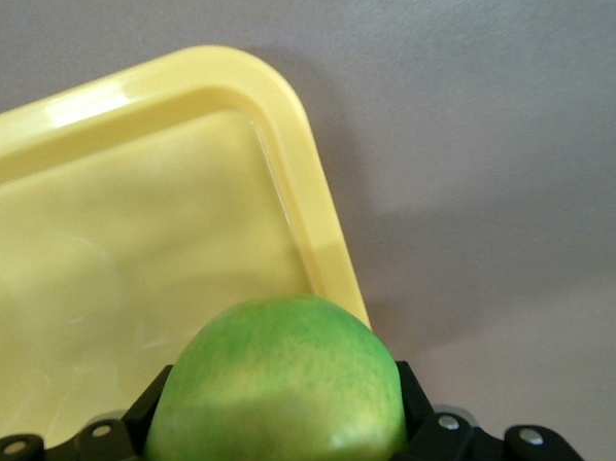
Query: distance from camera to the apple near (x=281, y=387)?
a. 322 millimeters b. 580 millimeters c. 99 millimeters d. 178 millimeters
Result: c
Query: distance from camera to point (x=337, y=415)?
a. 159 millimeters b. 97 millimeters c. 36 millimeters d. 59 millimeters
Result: b
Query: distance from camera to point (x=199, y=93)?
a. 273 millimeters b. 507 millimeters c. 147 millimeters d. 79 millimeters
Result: c
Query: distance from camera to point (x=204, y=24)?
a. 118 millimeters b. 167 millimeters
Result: b
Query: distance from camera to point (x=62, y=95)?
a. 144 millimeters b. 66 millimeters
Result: a
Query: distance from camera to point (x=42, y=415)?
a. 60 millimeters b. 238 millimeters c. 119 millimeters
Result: b
